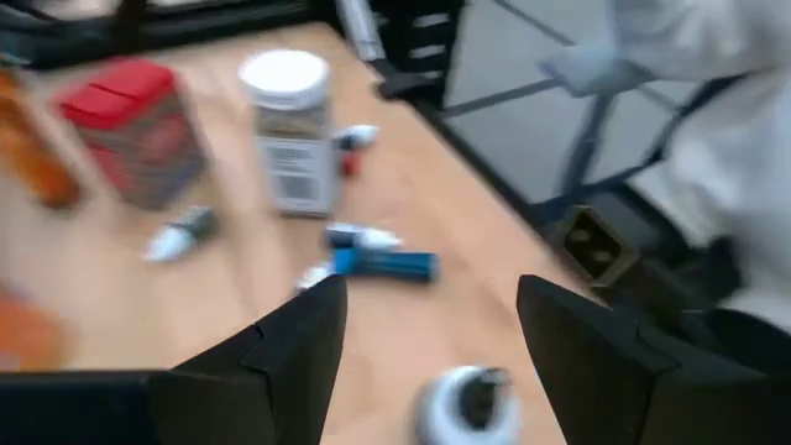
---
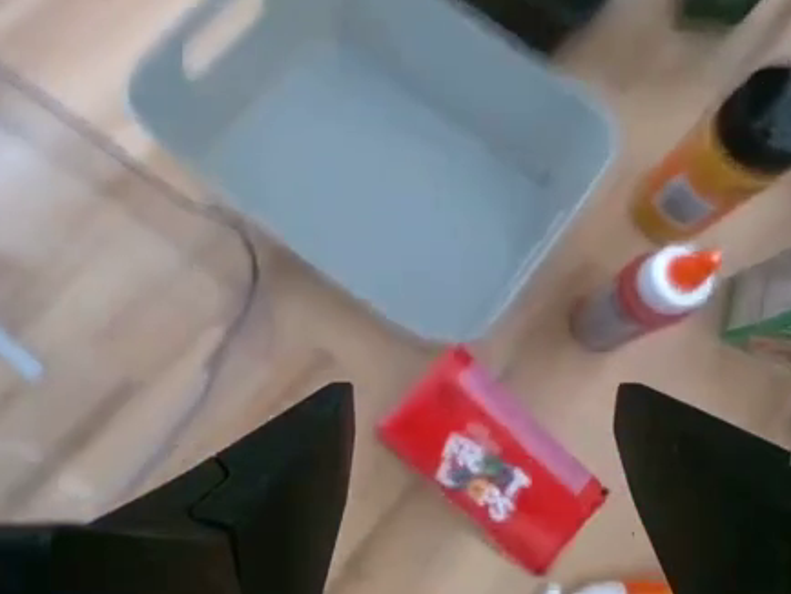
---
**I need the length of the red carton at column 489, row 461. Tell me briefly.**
I'd put the red carton at column 489, row 461 at 2.8 inches.

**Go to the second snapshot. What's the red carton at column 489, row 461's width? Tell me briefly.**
Looks like 1.5 inches.

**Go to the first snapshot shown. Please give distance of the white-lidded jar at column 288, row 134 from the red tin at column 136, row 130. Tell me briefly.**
Just about 4.0 inches.

